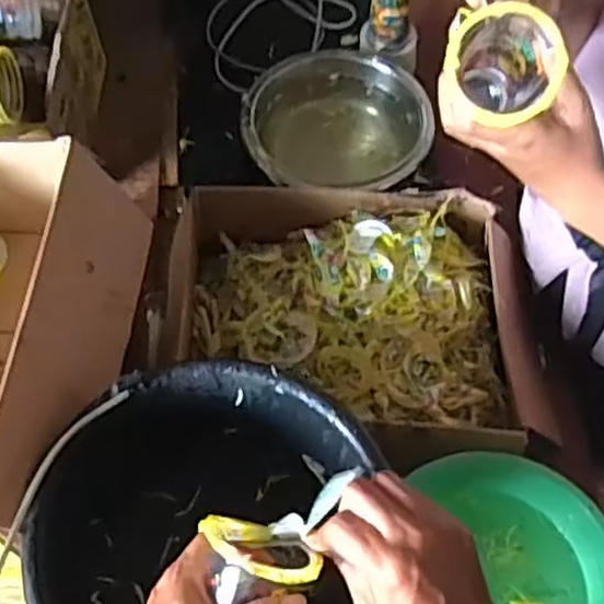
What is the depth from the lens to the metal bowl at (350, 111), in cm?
92.0
